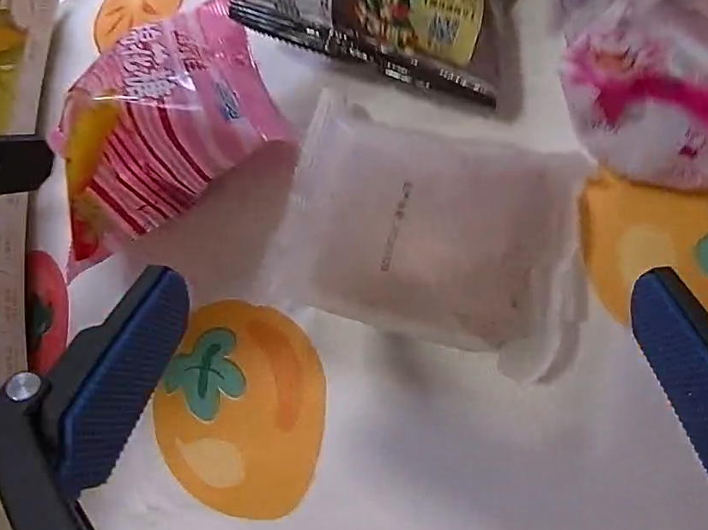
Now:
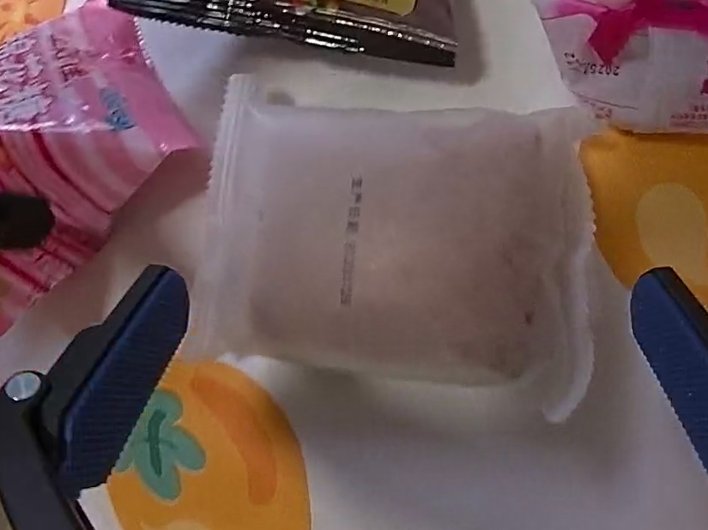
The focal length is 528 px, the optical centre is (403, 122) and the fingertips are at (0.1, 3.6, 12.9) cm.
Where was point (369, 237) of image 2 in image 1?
[409, 226]
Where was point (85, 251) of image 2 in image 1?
[178, 208]
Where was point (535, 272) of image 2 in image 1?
[526, 272]
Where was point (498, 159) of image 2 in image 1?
[511, 186]
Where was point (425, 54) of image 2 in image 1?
[474, 96]
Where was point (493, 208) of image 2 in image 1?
[502, 221]
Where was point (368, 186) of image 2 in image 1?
[415, 189]
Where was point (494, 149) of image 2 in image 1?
[510, 178]
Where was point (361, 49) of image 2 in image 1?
[427, 84]
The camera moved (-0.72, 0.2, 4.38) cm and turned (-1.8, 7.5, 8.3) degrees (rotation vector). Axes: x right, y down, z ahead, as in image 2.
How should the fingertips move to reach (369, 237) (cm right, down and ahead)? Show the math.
In image 1: (409, 226)
Lens distortion: small
Without the rotation = (409, 226) rotated by (1.8, -7.5, -8.3) degrees = (354, 212)
Parallax in y = 212 - 237 = -25 px
Pixels from centre = 212 - 122 = 90 px
Depth = (focal length * move down - pixels from centre * move ahead) / parallax = (528 * 0.2 - 90 * 4.38) / (-25) = (105.6 - 394.2) / (-25) = -288.6 / (-25) = 11.5 cm
Right of the camera = (x - centre x) * depth / focal length = (369 - 403) * 11.5 / 528 = -0.7 cm
Down from the camera = (y - centre y) * depth / focal length = (237 - 122) * 11.5 / 528 = 2.5 cm
From the fingertips = (right, down, depth) - fingertips = (-0.7, 2.5, 11.5) - (0.1, 3.6, 12.9) = (-0.8, -1.1, -1.4) cm
Between the fingers? maybe
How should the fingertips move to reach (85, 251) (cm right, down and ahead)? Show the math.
In image 1: (178, 208)
Lens distortion: too large to triangulate
Depth by eye ~ 15.8 cm
Right of the camera ~ -11.3 cm
Down from the camera ~ 4.6 cm
From the fingertips = (right, down, depth) - fingertips = (-11.3, 4.6, 15.8) - (0.1, 3.6, 12.9) = (-11.4, 1.0, 2.9) cm
Between the fingers? no
